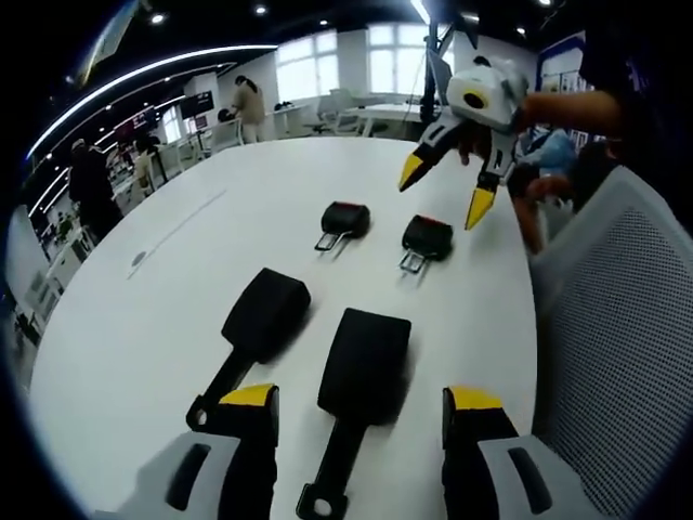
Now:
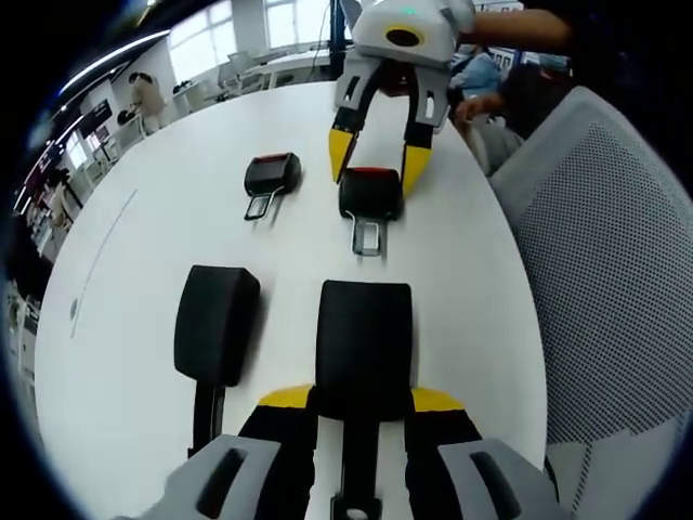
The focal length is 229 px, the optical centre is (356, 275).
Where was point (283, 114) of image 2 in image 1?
[368, 164]
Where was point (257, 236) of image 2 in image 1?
[320, 264]
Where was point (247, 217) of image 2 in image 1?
[317, 247]
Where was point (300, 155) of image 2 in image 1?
[373, 207]
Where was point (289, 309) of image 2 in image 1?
[327, 324]
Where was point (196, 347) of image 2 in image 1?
[245, 324]
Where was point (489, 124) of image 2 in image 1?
[559, 207]
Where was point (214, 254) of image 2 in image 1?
[283, 265]
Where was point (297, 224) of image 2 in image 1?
[354, 263]
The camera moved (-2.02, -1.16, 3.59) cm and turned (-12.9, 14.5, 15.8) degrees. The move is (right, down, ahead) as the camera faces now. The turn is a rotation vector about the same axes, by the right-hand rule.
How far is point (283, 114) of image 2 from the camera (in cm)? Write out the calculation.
Match in image 1: (368, 164)
Lens distortion: too large to triangulate
Depth ≈ 32.5 cm
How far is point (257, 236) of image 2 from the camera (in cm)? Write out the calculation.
Match in image 1: (320, 264)
Lens distortion: too large to triangulate
Depth ≈ 18.3 cm
